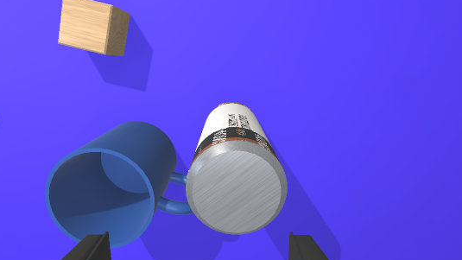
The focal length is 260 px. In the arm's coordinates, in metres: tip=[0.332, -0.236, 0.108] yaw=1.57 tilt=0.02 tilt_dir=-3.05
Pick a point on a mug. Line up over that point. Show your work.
Mug: pixel (115, 184)
Going straight down, the gripper lands at: (206, 195)
Gap right in the image ≈ -0.107 m
Gap up in the image ≈ -0.060 m (measured parallel to the ground, though from here the point appears above the landing spot)
Image right, in the arm's axes = (cos(yaw), sin(yaw)) = (cos(1.57), sin(1.57)) = (0.001, 1.000)
Image up, in the arm's axes = (-sin(yaw), cos(yaw)) = (-1.000, 0.001)
Move = gap right × image right + gap up × image up = -0.107 × (0.001, 1.000) + (-0.060) × (-1.000, 0.001) = (0.060, -0.107) m
Goal = tip + move = (0.332, -0.236) + (0.060, -0.107) = (0.392, -0.343) m
Length of the move = √(0.060² + (-0.107)²) = 0.123 m
Lined up before moving (within 0.02 m)? 0.123 ≥ 0.02, so no
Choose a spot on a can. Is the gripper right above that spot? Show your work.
Can: pixel (235, 173)
Going straight down, the gripper lands at: (206, 195)
Gap right in the image ≈ 0.015 m
Gap up in the image ≈ 0.012 m
Image right, in the arm's axes = (cos(yaw), sin(yaw)) = (cos(1.57), sin(1.57)) = (0.001, 1.000)
Image up, in the arm's axes = (-sin(yaw), cos(yaw)) = (-1.000, 0.001)
Move = gap right × image right + gap up × image up = 0.015 × (0.001, 1.000) + 0.012 × (-1.000, 0.001) = (-0.012, 0.015) m
Goal = tip + move = (0.332, -0.236) + (-0.012, 0.015) = (0.320, -0.221) m
Length of the move = √((-0.012)² + 0.015²) = 0.019 m
Lined up (within 0.02 m)? 0.019 < 0.02, so yes
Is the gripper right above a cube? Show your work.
Cube: pixel (93, 26)
Going straight down, the gripper lands at: (206, 195)
Gap right in the image ≈ -0.097 m
Gap up in the image ≈ 0.095 m
Image right, in the arm's axes = (cos(yaw), sin(yaw)) = (cos(1.57), sin(1.57)) = (0.001, 1.000)
Image up, in the arm's axes = (-sin(yaw), cos(yaw)) = (-1.000, 0.001)
Move = gap right × image right + gap up × image up = -0.097 × (0.001, 1.000) + 0.095 × (-1.000, 0.001) = (-0.095, -0.097) m
Goal = tip + move = (0.332, -0.236) + (-0.095, -0.097) = (0.237, -0.333) m
Length of the move = √((-0.095)² + (-0.097)²) = 0.136 m
Lined up (within 0.02 m)? 0.136 ≥ 0.02, so no
